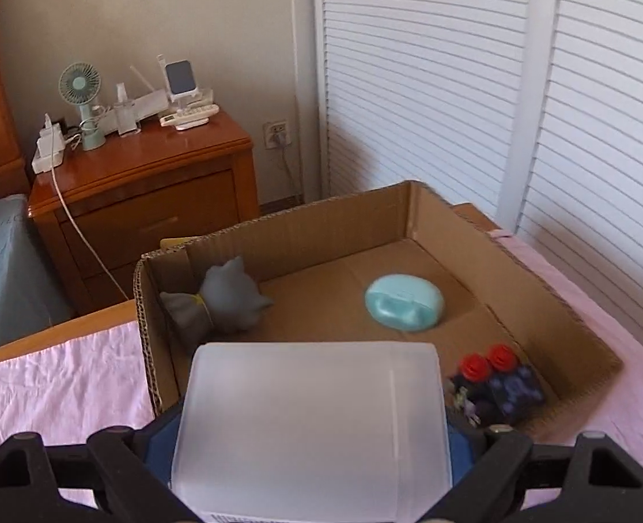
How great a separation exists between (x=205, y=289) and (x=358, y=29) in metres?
0.899

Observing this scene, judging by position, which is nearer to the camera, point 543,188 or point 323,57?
point 543,188

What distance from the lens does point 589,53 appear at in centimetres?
42.9

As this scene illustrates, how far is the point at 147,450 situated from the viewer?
99 mm

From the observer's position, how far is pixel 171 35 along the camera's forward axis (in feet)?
3.236

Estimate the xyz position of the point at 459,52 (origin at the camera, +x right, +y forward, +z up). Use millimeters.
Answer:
(249, 687, 383)

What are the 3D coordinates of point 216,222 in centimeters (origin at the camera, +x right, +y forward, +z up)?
(-22.9, 92.4, 8.8)

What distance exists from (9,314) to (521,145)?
0.833 m

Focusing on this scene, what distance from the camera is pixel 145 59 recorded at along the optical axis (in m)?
0.986

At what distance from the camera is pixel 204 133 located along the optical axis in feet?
2.879

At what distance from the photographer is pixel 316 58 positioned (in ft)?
3.880

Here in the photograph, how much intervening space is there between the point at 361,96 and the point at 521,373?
94.8 cm

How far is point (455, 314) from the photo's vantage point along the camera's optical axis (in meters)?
0.326

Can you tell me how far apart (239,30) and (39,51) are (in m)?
0.547

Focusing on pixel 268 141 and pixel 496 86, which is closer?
pixel 496 86

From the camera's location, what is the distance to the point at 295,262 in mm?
377

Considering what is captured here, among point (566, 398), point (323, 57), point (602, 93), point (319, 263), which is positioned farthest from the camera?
point (323, 57)

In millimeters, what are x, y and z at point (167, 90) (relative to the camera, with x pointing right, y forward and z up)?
(-348, 891, 399)

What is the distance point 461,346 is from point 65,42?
3.671 ft

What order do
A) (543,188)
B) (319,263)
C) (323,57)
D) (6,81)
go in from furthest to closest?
1. (323,57)
2. (6,81)
3. (543,188)
4. (319,263)

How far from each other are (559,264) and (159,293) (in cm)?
57.2

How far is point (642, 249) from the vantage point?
0.447 meters

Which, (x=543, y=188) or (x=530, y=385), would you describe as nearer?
(x=530, y=385)
